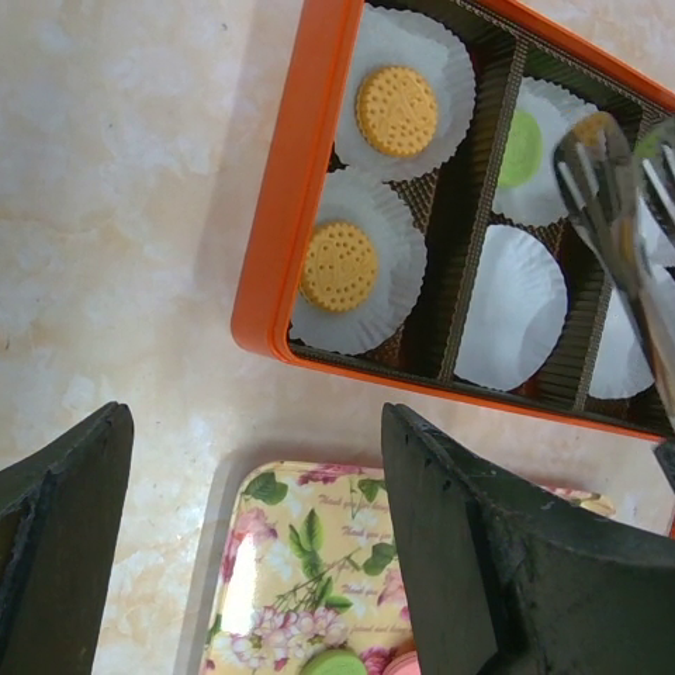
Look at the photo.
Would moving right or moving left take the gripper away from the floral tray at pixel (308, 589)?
left

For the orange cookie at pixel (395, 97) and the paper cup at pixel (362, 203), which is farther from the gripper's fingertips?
the orange cookie

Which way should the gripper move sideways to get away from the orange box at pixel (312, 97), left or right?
left

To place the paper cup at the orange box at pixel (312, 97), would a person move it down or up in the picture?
up

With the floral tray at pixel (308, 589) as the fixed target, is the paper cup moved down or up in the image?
down

